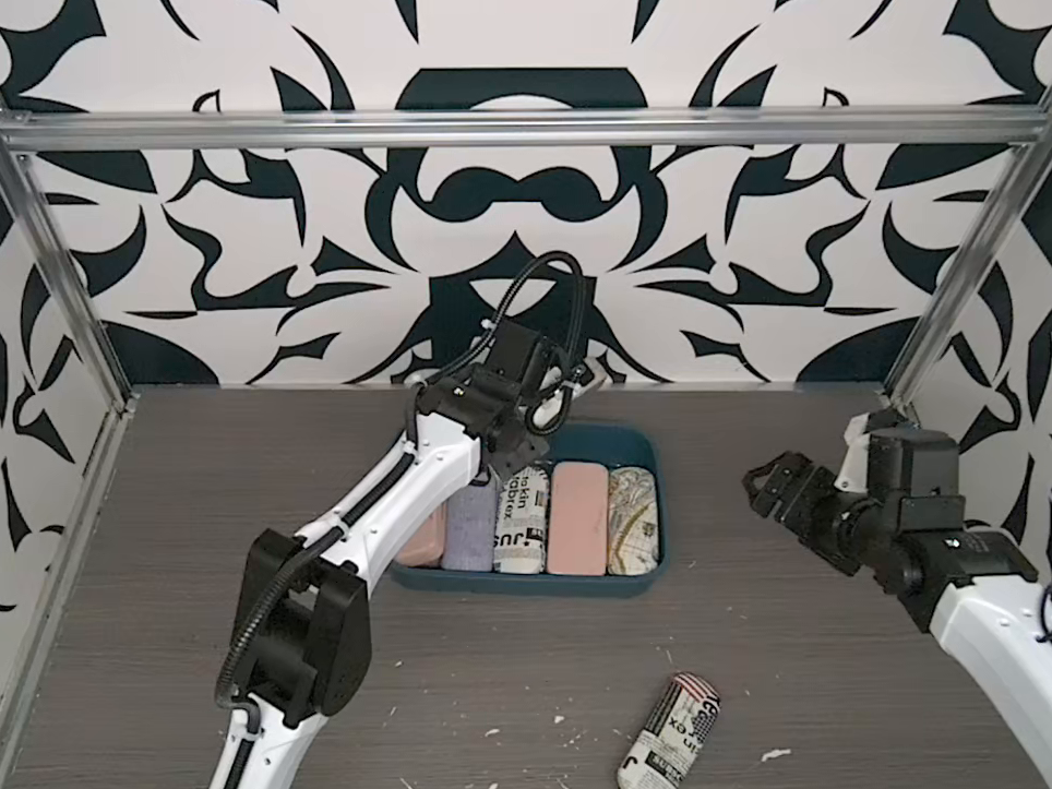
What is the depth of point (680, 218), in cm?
106.5
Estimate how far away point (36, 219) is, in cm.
101.3
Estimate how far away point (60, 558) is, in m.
1.103
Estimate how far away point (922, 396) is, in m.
1.257
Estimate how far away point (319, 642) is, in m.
0.586
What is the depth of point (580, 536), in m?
0.996
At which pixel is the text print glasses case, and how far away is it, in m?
(519, 533), 0.984 m
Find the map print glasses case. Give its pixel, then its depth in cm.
(633, 499), 101.5 cm
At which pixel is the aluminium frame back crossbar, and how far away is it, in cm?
(13, 127), 93.1 cm
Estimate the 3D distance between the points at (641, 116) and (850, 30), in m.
0.230
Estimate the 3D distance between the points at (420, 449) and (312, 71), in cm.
50.1
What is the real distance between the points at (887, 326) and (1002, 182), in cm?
24.2
